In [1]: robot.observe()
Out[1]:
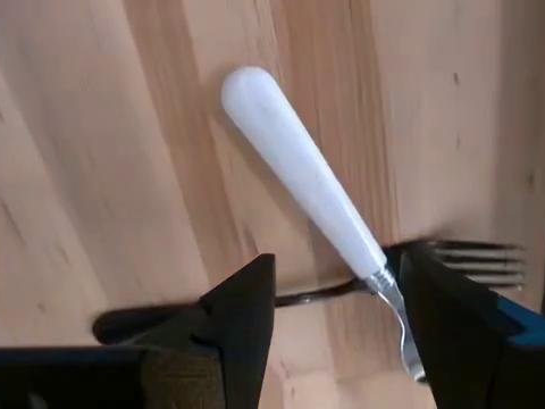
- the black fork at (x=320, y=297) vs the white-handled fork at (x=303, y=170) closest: white-handled fork
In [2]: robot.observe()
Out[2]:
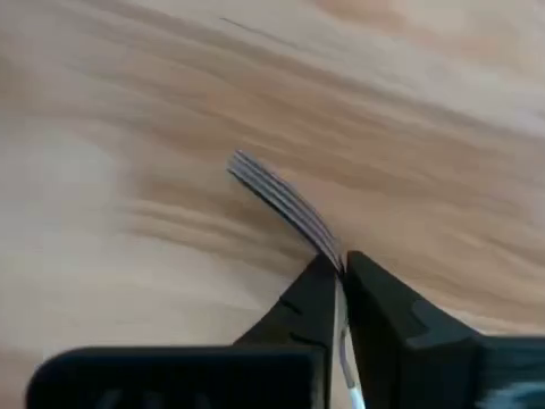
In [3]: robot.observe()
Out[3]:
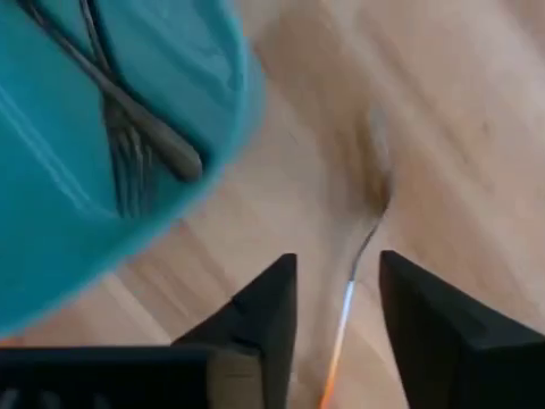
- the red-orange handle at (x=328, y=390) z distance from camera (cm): 20
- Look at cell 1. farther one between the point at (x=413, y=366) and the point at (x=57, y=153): point at (x=413, y=366)
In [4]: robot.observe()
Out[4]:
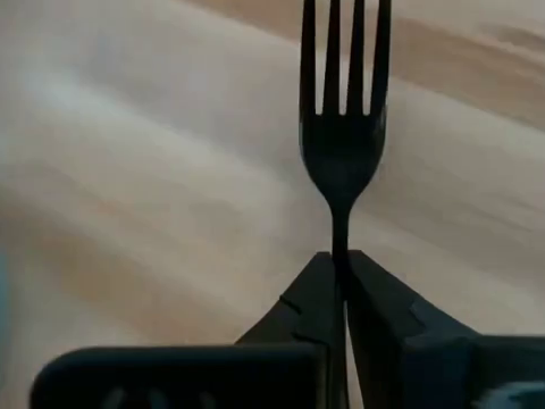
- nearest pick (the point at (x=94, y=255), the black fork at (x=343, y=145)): black fork at (x=343, y=145)
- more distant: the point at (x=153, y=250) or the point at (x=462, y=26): point at (x=153, y=250)
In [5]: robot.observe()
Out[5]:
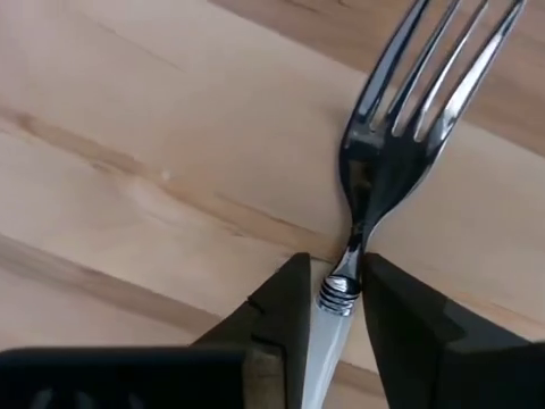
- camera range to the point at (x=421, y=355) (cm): 6
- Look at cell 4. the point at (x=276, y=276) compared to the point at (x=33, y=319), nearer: point at (x=276, y=276)
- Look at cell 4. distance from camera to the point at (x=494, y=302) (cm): 11
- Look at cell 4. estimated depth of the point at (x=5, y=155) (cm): 18
